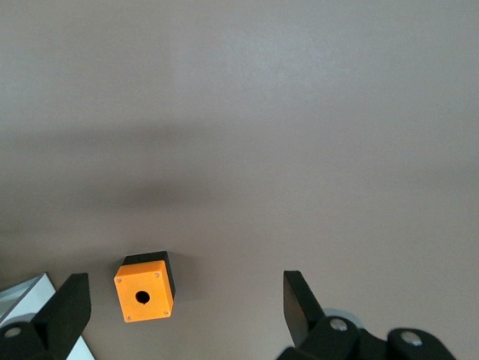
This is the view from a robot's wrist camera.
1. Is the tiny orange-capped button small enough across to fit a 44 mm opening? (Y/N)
N
